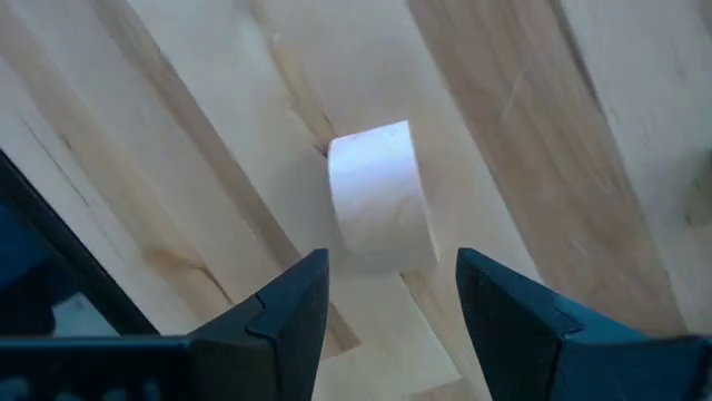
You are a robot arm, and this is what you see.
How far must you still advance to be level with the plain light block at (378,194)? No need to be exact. 0.02 m
